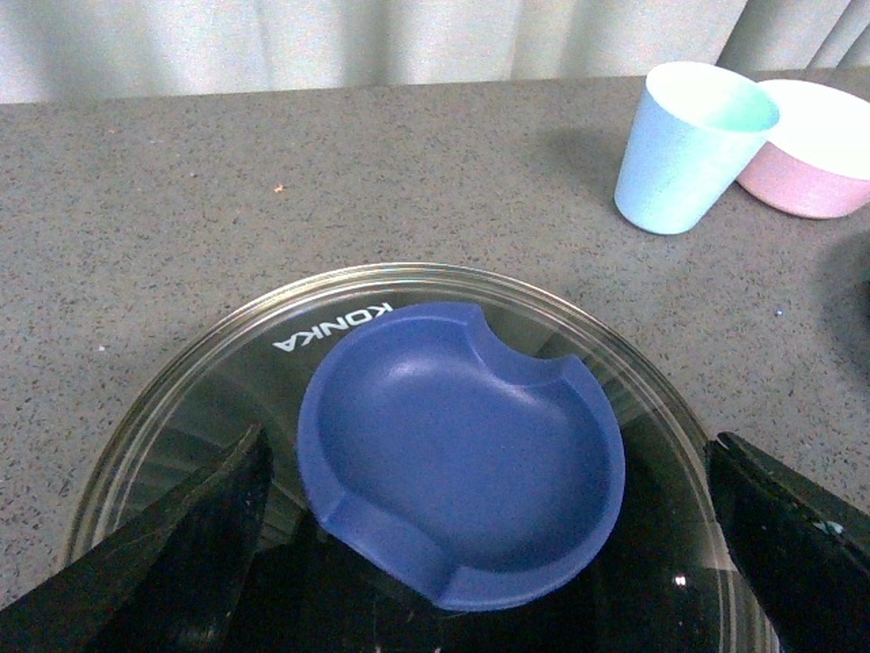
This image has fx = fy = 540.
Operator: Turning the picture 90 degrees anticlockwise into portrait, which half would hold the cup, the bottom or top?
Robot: top
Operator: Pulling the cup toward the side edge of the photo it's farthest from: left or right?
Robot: left
